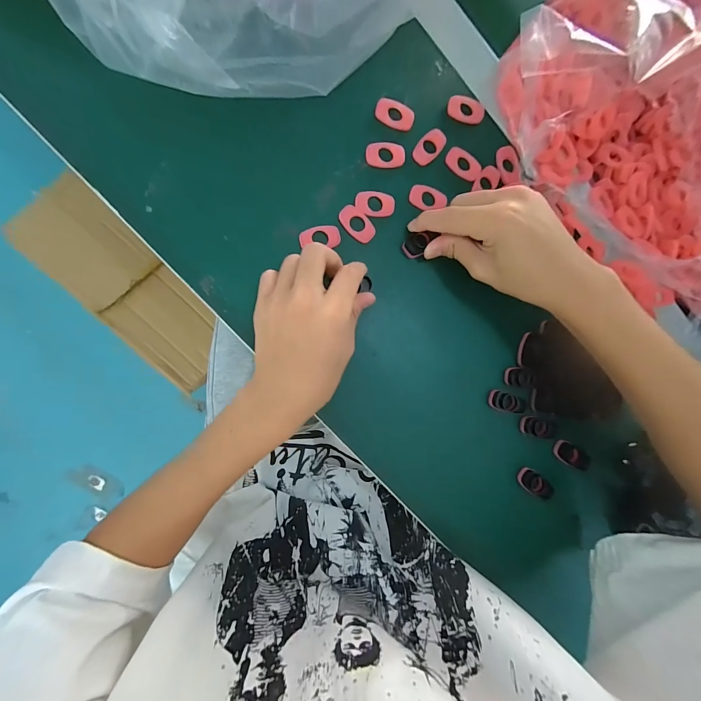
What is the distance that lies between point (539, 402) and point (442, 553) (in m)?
0.159

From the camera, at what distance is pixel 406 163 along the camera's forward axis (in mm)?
268

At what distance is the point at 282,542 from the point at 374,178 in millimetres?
367

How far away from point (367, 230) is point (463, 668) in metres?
0.328

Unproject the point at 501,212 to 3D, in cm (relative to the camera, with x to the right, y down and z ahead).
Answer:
(9.8, -9.0, 20.8)

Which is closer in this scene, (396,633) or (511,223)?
(511,223)

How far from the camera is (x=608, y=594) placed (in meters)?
0.250

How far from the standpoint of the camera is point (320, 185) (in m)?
0.259

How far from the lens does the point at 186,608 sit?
0.761 ft

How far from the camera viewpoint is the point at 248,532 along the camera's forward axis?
30.6 centimetres

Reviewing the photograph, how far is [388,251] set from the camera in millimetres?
271

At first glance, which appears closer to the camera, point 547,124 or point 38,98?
point 38,98

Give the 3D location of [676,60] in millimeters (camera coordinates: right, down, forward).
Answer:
(242, -215, 236)

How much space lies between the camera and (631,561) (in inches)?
9.53

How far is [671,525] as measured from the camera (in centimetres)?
32.3

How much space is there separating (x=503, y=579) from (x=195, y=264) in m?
0.433

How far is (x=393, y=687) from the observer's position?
18.3 centimetres

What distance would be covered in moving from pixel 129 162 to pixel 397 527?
410mm

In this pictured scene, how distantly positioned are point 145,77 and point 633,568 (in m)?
0.468

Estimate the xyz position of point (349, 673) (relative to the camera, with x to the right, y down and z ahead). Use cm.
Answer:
(0.0, 19.6, 19.3)

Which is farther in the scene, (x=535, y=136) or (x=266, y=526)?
(x=266, y=526)

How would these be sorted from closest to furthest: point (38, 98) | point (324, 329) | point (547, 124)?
point (324, 329), point (38, 98), point (547, 124)

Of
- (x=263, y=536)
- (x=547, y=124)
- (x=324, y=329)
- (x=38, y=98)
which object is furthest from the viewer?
(x=263, y=536)
